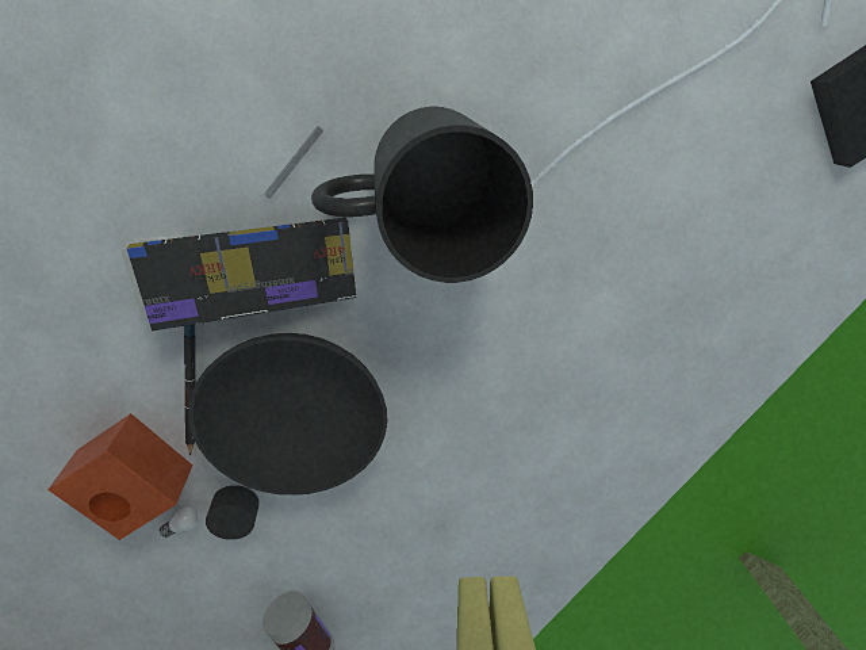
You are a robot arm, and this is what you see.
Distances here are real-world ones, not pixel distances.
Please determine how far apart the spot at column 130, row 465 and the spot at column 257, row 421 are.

94 mm.

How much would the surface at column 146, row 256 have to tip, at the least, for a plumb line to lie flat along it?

78°.

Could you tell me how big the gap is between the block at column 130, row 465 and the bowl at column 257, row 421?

47 mm.

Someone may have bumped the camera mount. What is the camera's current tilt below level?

63°.

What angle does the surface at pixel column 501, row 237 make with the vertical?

0°.

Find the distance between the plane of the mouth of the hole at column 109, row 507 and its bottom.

14 mm.

